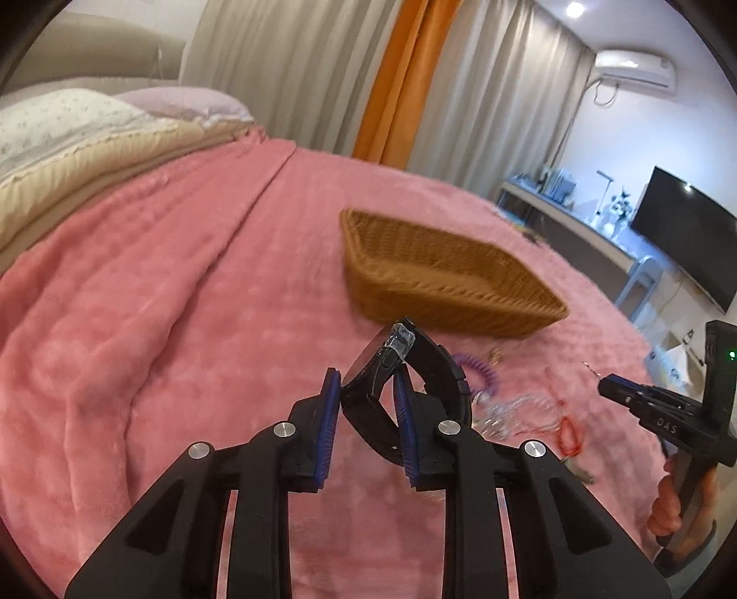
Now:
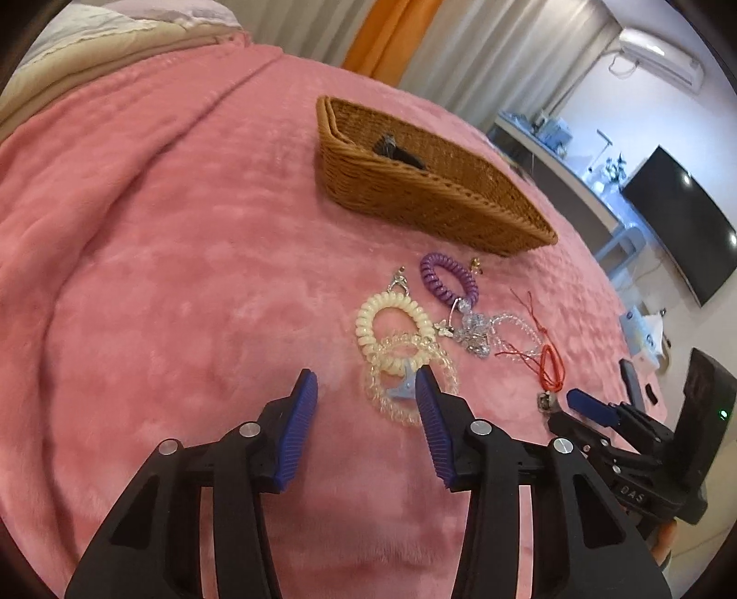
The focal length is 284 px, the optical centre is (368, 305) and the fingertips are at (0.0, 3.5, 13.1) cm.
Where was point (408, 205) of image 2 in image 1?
[429, 314]
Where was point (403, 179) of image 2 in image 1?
[422, 297]
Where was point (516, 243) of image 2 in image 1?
[530, 325]
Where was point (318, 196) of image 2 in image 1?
[351, 315]
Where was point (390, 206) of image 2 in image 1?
[414, 316]
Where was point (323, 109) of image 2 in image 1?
[346, 229]
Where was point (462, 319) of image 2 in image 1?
[483, 410]
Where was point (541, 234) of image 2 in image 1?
[551, 313]
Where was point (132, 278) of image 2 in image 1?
[203, 396]
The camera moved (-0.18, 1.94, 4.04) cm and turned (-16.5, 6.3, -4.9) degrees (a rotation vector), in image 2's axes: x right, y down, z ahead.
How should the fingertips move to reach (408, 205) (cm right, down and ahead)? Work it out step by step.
Same point in image 1: (429, 314)
Lens distortion: too large to triangulate
Depth ≈ 22.9 cm
Right of the camera ≈ 3.4 cm
Down from the camera ≈ -8.4 cm
From the fingertips = (right, down, depth) - fingertips = (3.4, -8.4, 22.9) - (0.0, 3.5, 13.1) = (3.4, -11.9, 9.8) cm
Between the fingers? no
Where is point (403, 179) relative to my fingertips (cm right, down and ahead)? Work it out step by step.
Same point in image 1: (422, 297)
Lens distortion: too large to triangulate
Depth ≈ 18.9 cm
Right of the camera ≈ 2.5 cm
Down from the camera ≈ -9.0 cm
From the fingertips = (right, down, depth) - fingertips = (2.5, -9.0, 18.9) - (0.0, 3.5, 13.1) = (2.5, -12.5, 5.8) cm
Between the fingers? no
